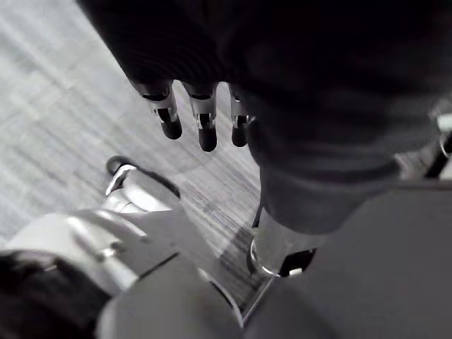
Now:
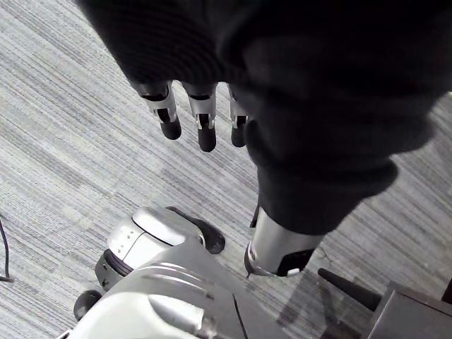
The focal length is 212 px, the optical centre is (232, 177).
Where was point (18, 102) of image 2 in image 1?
out of view
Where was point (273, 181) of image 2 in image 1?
on the gripper
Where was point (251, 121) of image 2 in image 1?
on the gripper
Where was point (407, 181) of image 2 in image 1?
hidden
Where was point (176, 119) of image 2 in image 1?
on the gripper
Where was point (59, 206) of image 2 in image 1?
out of view
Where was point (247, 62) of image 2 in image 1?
on the gripper
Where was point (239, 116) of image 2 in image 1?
on the gripper
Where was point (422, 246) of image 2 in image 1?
hidden
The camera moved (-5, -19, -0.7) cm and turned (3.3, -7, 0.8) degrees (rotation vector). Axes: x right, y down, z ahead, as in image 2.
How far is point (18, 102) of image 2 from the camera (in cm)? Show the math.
In image 1: out of view, so can't triangulate
Estimated depth ≈ 51.5 cm
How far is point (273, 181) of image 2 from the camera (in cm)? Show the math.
In image 1: it moves with the camera, so can't triangulate
Estimated depth ≈ 6.4 cm
